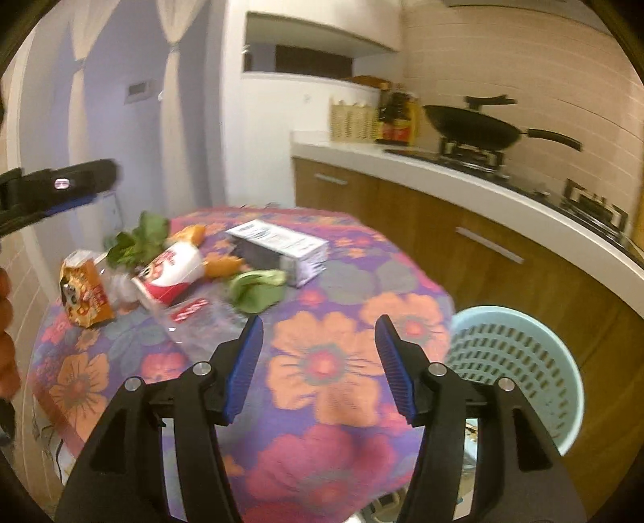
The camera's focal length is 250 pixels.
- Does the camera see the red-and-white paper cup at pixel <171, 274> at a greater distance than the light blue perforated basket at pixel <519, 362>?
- No.
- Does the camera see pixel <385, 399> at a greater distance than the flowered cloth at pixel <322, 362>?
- No.
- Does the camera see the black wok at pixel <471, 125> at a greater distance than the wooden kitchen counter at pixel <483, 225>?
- Yes.
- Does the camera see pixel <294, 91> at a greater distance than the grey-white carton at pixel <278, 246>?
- Yes.
